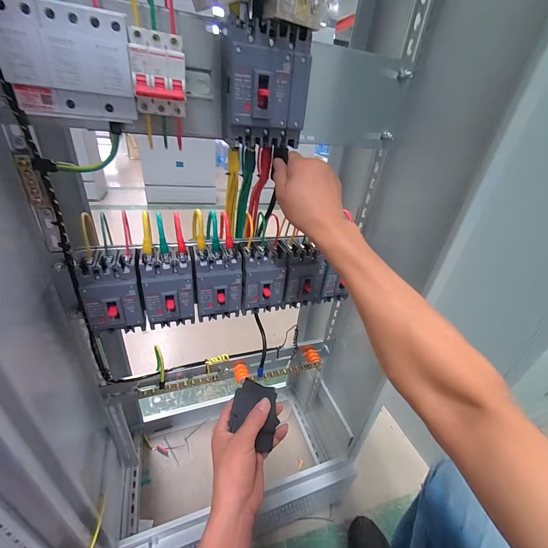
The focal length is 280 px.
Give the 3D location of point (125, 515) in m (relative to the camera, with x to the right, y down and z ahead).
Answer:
(-0.383, 0.621, 0.711)

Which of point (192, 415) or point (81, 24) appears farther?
point (192, 415)

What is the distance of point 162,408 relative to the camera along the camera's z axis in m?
0.990

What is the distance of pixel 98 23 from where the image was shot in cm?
27.3

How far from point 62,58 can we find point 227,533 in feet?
1.692

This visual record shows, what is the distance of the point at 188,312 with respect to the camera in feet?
1.535

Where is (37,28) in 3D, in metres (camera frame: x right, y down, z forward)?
(-0.218, -0.227, 0.255)

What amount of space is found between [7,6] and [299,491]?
0.935 metres

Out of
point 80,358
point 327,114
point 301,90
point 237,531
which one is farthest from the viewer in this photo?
point 327,114

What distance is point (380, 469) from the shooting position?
0.875m

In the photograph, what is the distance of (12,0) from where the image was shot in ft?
0.822

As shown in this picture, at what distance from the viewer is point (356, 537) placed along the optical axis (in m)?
0.714

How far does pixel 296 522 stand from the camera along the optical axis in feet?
2.521

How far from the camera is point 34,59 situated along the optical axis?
26.2cm

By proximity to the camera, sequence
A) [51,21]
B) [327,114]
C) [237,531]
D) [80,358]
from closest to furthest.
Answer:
1. [51,21]
2. [237,531]
3. [80,358]
4. [327,114]

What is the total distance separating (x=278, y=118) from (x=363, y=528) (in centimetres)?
98.0

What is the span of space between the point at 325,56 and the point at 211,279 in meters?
0.574

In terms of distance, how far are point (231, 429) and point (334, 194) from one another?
349mm

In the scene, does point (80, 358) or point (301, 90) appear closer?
point (301, 90)

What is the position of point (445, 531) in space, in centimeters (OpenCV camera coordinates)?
(26.4, 39.6, 42.5)

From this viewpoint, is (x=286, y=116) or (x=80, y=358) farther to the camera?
(x=80, y=358)

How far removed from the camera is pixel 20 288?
383 millimetres

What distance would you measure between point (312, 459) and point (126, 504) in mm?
542
